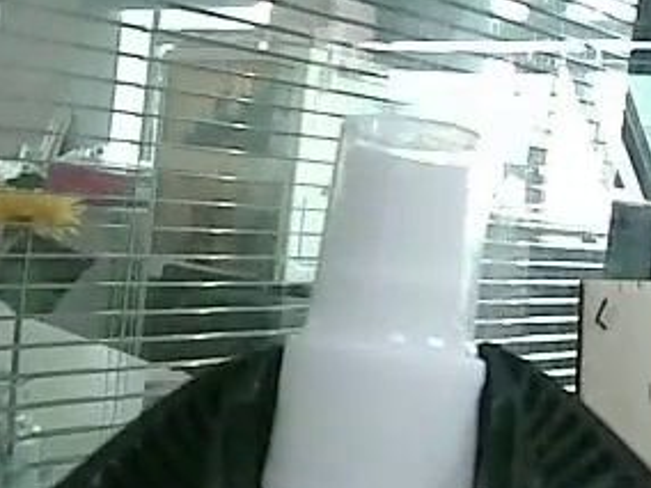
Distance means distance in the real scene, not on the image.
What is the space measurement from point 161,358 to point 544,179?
47.3 centimetres

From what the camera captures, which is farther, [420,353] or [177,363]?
[177,363]

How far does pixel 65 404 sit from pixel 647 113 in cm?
74.0

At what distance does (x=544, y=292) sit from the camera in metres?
1.088

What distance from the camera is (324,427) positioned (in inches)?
4.93

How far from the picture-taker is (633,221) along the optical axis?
3.861ft

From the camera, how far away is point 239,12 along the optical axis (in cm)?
79.7

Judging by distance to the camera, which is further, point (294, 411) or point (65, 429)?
point (65, 429)

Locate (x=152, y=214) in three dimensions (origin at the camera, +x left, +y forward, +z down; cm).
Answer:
(12.6, 76.9, -2.2)

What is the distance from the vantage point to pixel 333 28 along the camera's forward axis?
85.9cm

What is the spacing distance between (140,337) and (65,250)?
0.090 metres

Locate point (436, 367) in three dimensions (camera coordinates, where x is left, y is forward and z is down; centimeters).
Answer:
(-1.3, 12.5, 1.5)

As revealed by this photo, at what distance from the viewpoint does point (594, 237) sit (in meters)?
1.138

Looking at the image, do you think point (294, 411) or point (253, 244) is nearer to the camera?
point (294, 411)

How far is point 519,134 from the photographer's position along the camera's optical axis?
3.376ft

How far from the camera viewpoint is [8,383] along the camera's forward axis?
0.718 meters

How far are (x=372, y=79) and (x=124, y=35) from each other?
238 mm

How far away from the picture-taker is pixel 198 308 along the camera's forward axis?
31.64 inches

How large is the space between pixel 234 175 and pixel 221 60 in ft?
0.291

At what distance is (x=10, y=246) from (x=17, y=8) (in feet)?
0.513

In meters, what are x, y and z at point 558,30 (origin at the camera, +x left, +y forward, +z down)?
(-0.239, 1.042, -0.220)
